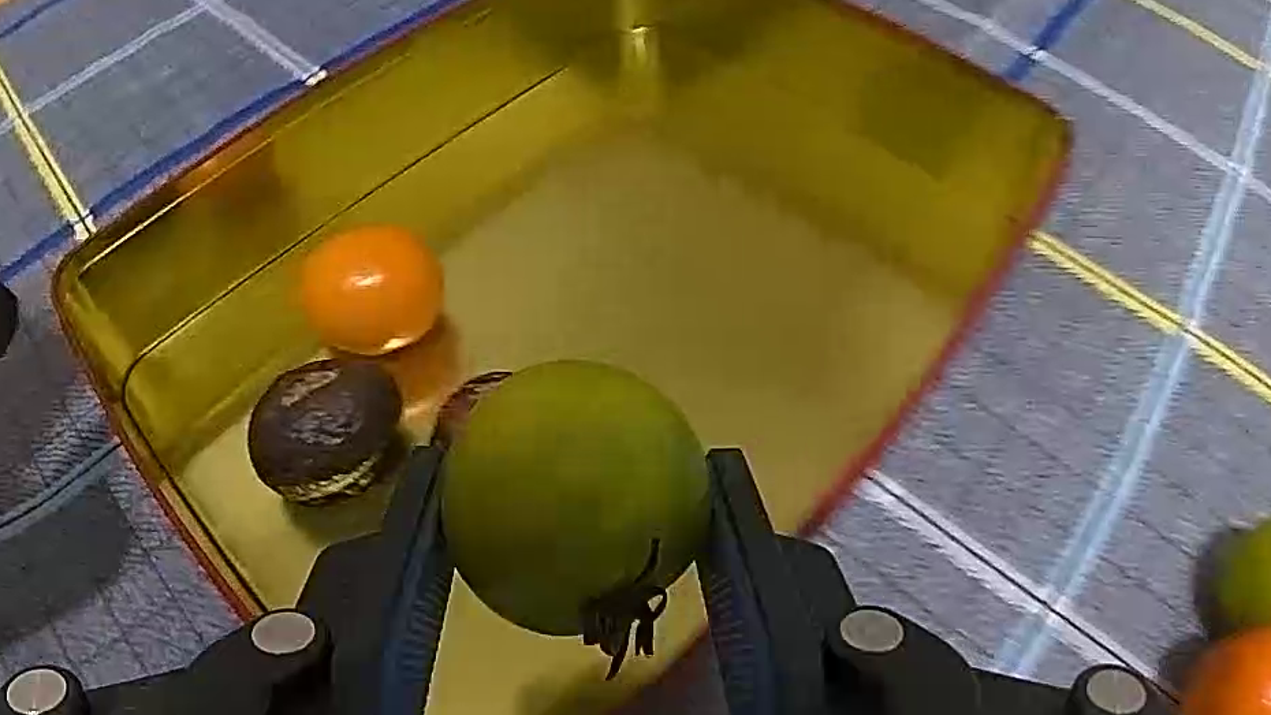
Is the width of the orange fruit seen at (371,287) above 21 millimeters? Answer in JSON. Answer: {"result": true}
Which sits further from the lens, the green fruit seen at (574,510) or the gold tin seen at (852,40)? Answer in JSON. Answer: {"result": "gold tin"}
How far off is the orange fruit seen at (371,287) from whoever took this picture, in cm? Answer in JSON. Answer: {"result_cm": 20.9}
